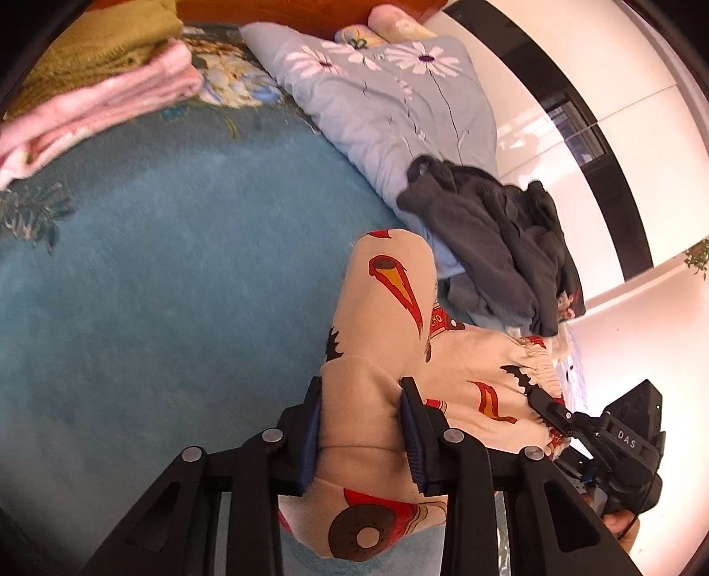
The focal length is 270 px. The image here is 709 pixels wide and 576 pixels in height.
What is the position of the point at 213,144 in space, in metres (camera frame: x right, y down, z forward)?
(-0.171, -0.197, 0.244)

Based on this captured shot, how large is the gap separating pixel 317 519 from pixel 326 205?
1.091ft

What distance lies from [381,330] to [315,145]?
0.359 meters

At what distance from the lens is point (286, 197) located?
0.953 ft

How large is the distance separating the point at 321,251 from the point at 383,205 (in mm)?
179

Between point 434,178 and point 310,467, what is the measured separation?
1.432ft

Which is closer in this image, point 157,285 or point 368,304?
point 368,304

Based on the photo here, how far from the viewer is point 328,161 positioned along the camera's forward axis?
0.367m

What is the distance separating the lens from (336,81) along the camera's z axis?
34.2cm

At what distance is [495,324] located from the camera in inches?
17.63

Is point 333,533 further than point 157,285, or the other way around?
point 157,285

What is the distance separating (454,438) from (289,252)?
0.242m

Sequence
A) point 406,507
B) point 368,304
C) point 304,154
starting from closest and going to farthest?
point 406,507 → point 368,304 → point 304,154

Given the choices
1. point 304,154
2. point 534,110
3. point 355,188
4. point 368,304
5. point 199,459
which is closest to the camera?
point 199,459

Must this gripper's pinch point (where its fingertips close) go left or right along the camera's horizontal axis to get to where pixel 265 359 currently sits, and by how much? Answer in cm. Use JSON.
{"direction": "left", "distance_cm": 7.8}

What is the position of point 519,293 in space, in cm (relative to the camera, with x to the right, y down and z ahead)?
(25.9, -2.9, 38.6)

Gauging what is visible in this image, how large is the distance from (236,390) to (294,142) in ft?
1.110

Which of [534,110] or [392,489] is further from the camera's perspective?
[534,110]

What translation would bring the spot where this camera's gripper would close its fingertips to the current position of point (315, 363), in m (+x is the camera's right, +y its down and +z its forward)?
(-0.039, 0.013, 0.117)

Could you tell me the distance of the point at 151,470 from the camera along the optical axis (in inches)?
4.87

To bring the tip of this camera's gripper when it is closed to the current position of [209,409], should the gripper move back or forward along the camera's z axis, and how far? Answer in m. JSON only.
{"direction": "forward", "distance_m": 0.041}

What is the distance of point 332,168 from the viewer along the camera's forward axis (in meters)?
0.367

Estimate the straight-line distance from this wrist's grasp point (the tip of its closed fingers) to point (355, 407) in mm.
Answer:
29

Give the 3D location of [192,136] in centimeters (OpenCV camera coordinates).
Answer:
(-19.5, -20.6, 22.6)

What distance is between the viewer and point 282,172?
30.0cm

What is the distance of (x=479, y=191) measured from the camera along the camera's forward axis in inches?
17.44

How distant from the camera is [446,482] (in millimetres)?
64
